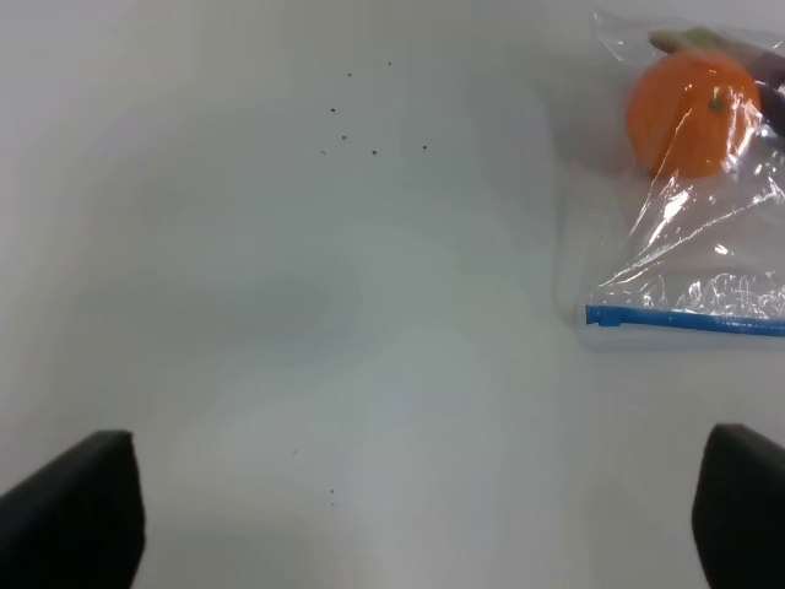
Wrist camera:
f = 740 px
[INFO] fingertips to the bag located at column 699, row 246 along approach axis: 355 millimetres
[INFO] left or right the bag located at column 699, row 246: Right
